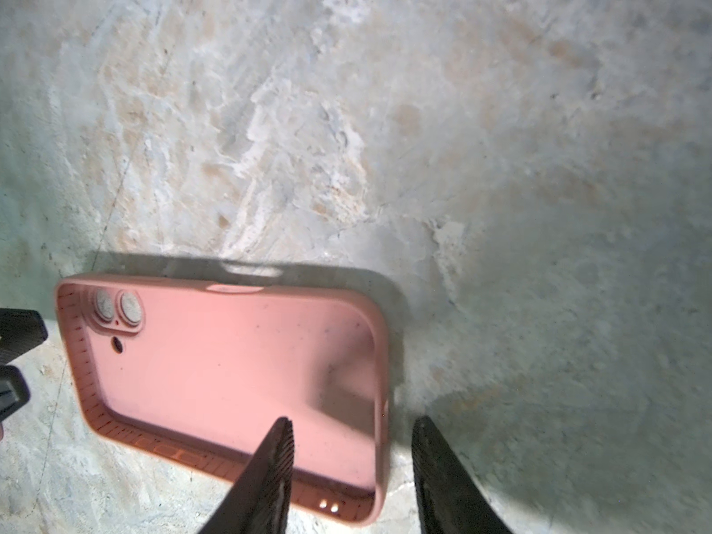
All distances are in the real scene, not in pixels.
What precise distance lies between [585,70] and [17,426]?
0.32 m

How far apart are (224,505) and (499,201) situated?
0.300 feet

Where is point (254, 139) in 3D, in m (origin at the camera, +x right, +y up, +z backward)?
(-0.033, 0.040, -0.098)

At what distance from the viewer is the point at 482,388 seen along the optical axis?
88 mm

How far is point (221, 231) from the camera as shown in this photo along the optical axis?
0.11m

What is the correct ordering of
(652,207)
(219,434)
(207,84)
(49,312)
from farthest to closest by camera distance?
(49,312), (219,434), (207,84), (652,207)

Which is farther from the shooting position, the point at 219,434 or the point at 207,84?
the point at 219,434

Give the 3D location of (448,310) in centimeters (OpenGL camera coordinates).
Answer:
(2.7, -1.2, -8.8)

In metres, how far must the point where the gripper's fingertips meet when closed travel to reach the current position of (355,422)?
0.007

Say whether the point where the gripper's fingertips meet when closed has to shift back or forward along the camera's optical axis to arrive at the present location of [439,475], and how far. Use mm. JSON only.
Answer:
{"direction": "back", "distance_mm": 25}

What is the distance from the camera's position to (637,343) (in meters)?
0.07

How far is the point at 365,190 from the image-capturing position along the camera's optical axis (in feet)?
0.29

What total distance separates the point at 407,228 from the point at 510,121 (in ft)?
0.12

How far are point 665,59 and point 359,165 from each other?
0.229 ft

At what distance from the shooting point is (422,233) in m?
0.09

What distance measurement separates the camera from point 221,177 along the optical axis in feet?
0.34

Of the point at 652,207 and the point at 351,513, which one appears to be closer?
the point at 652,207

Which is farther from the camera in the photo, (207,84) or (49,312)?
(49,312)

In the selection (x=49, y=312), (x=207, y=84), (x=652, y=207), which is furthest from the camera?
(x=49, y=312)

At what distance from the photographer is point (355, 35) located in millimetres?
83

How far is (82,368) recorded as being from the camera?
141mm

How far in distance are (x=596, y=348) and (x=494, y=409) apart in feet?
0.10

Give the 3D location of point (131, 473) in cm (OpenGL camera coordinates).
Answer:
(-11.6, -10.0, -15.5)

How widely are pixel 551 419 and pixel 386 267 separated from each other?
5.9cm

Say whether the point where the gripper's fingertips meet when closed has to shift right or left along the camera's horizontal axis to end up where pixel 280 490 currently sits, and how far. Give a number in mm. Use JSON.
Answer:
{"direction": "left", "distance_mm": 17}

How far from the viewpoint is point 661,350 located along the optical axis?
0.07 m

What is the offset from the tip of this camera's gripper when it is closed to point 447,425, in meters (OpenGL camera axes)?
(0.031, 0.004, 0.001)
